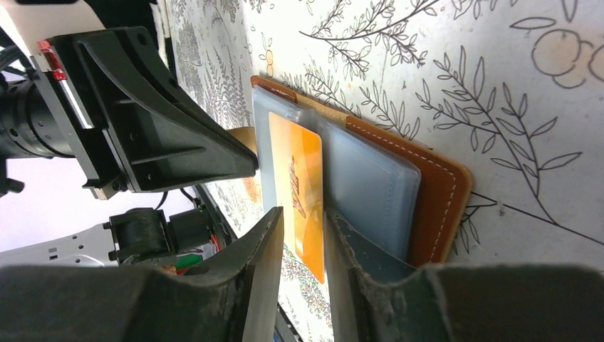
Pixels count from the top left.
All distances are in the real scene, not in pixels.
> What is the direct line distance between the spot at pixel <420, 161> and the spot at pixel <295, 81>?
approximately 9.1 cm
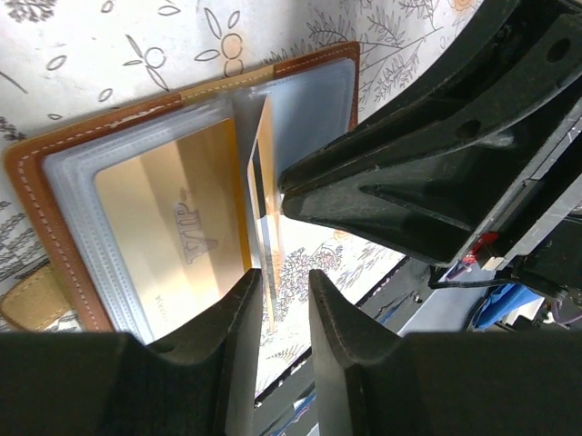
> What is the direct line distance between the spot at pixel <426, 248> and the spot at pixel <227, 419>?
approximately 13.0 cm
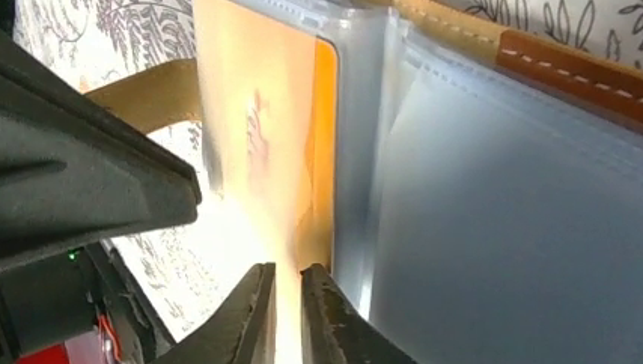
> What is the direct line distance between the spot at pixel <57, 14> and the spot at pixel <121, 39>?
approximately 10.6 cm
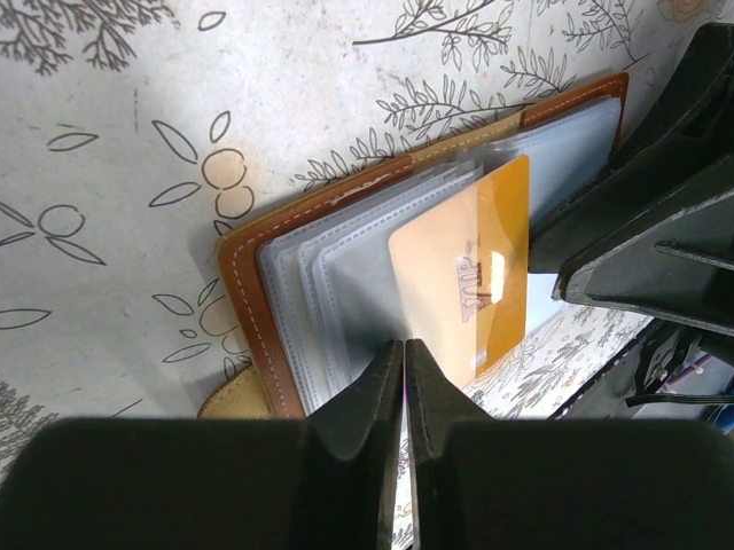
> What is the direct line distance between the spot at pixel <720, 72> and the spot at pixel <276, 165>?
approximately 16.7 cm
